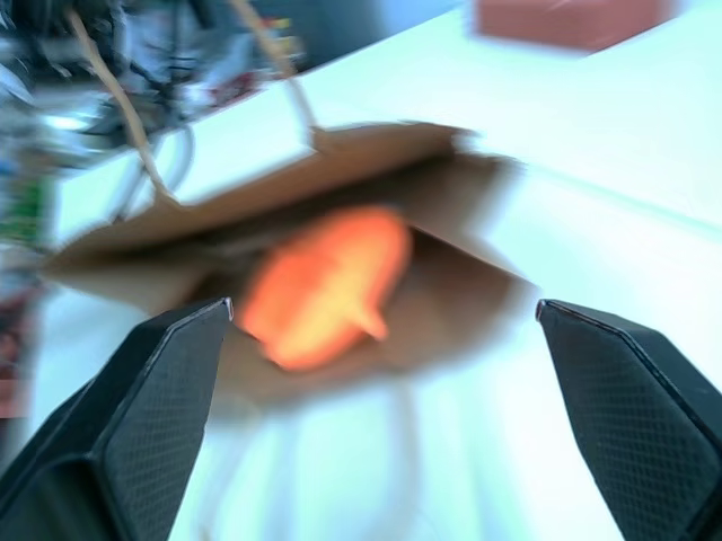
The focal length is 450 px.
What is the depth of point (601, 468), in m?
0.077
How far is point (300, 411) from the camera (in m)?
0.223
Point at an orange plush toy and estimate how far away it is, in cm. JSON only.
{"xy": [319, 292], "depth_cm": 22.3}
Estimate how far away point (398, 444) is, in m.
0.197
